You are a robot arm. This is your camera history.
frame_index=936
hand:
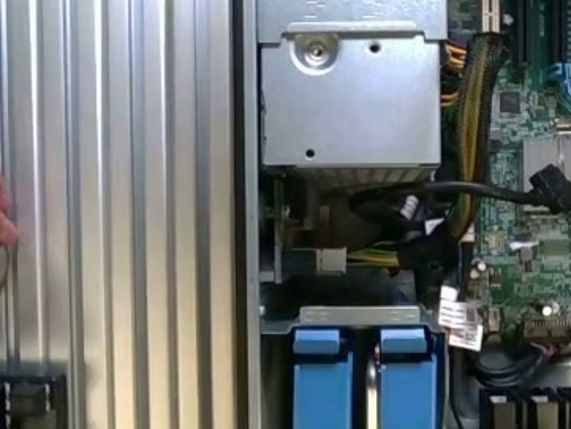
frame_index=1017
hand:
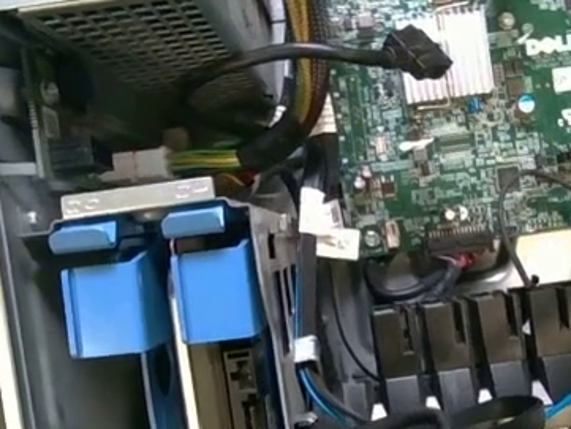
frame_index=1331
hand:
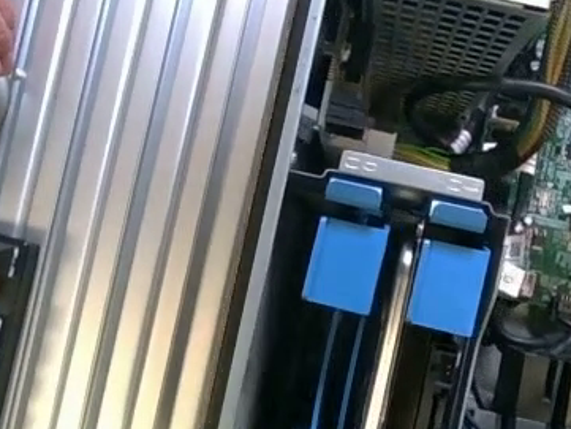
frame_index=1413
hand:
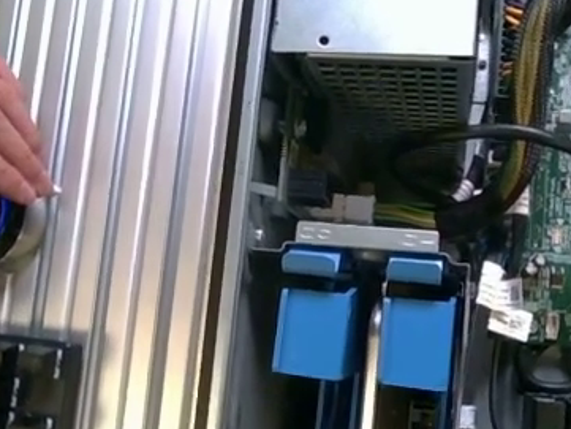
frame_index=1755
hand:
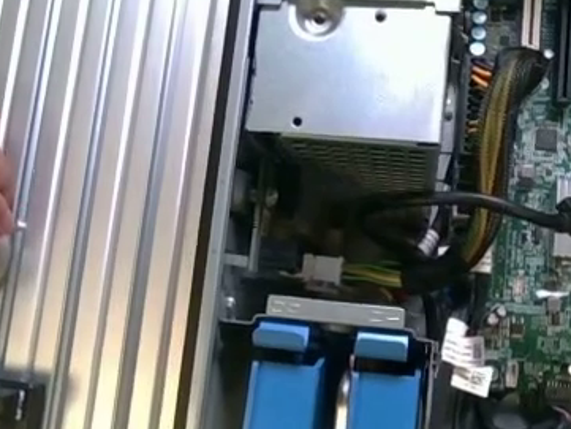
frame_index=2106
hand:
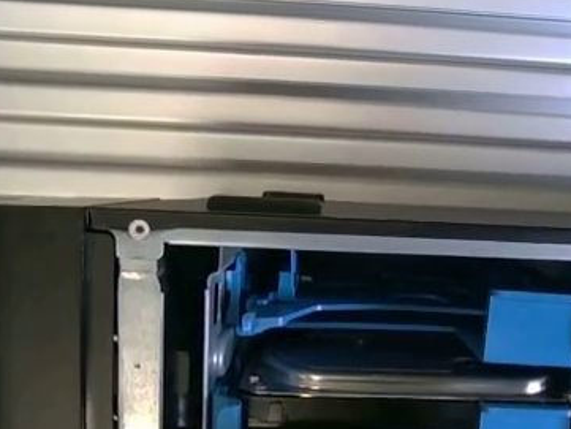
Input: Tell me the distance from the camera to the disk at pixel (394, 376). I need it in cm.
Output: Looking through the camera, the disk at pixel (394, 376) is about 18 cm away.
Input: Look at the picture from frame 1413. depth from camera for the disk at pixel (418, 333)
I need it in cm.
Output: The distance between the camera and the disk at pixel (418, 333) comes out to 18 cm.
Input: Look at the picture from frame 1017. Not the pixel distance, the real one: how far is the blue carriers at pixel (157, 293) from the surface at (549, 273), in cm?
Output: Measured point to point, the blue carriers at pixel (157, 293) and the surface at (549, 273) are 22 cm apart.
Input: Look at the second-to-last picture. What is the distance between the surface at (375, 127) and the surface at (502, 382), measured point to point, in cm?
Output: The vector from the surface at (375, 127) to the surface at (502, 382) has a length of 18 cm.
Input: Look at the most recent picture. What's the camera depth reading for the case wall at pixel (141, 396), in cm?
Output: The distance from the camera to the case wall at pixel (141, 396) is 16 cm.
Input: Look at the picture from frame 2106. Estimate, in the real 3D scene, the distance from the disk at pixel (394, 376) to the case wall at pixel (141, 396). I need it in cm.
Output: The distance of the disk at pixel (394, 376) from the case wall at pixel (141, 396) is about 7 cm.
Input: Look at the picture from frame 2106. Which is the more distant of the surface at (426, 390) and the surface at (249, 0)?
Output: Out of the surface at (426, 390) and the surface at (249, 0), the one further from the camera is the surface at (249, 0).
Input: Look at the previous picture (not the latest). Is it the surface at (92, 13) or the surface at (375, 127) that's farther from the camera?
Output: Between the surface at (375, 127) and the surface at (92, 13), the one that lies farther from the camera is the surface at (92, 13).
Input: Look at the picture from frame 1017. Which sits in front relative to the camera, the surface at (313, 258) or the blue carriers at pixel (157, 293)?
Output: Depth-wise, of the surface at (313, 258) and the blue carriers at pixel (157, 293), the nearer is the blue carriers at pixel (157, 293).
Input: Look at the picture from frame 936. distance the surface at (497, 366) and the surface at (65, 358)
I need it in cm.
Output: The actual distance between the surface at (497, 366) and the surface at (65, 358) is close to 27 cm.
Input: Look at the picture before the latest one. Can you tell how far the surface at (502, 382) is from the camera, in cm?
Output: The depth of the surface at (502, 382) is 31 cm.
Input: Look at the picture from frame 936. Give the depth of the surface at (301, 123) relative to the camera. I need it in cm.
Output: Relative to the camera, the surface at (301, 123) sits at a depth of 22 cm.
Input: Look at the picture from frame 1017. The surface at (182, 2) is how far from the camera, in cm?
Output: Along the camera's viewing axis, the surface at (182, 2) is 19 cm out.
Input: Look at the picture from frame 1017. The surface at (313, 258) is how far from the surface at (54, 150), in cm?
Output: Taking depth into account, the surface at (54, 150) and the surface at (313, 258) are 10 cm apart.
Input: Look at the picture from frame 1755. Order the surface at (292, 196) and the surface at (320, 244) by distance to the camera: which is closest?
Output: Checking the surface at (292, 196) against the surface at (320, 244), the one with less depth is the surface at (292, 196).
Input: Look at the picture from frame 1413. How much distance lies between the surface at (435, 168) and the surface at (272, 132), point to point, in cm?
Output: The straight-line distance between the surface at (435, 168) and the surface at (272, 132) is 12 cm.
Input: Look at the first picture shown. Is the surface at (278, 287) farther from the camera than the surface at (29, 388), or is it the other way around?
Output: Given the surface at (278, 287) and the surface at (29, 388), the farther one from the lens is the surface at (29, 388).
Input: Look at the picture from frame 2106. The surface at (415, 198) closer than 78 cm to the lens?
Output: Yep
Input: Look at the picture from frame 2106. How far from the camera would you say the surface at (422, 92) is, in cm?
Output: The range from the camera to the surface at (422, 92) is 32 cm.
